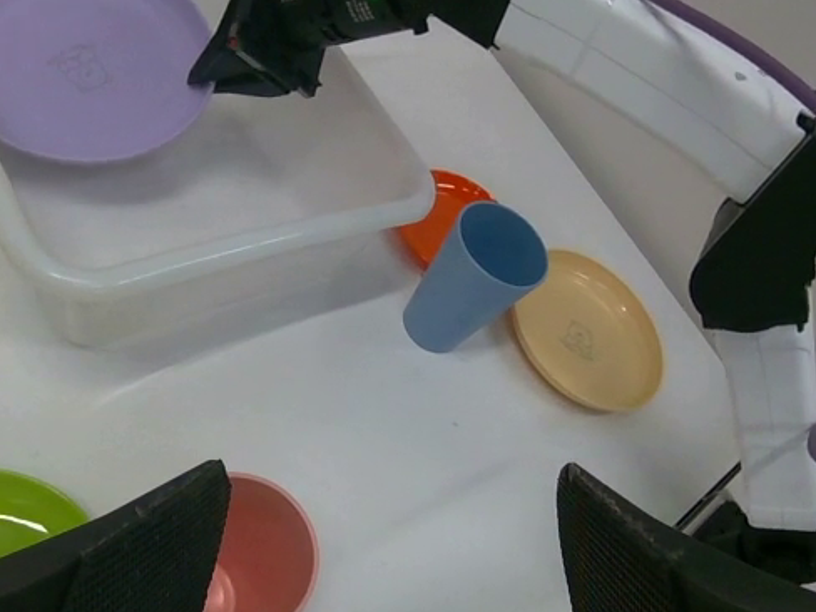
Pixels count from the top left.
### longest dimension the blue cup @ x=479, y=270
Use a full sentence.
In the real world, the longest dimension of the blue cup @ x=479, y=270 is about 138 millimeters.

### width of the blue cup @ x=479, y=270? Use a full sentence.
The estimated width of the blue cup @ x=479, y=270 is 73 millimeters.

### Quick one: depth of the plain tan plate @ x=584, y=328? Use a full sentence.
The distance from the camera to the plain tan plate @ x=584, y=328 comes out to 719 millimeters.

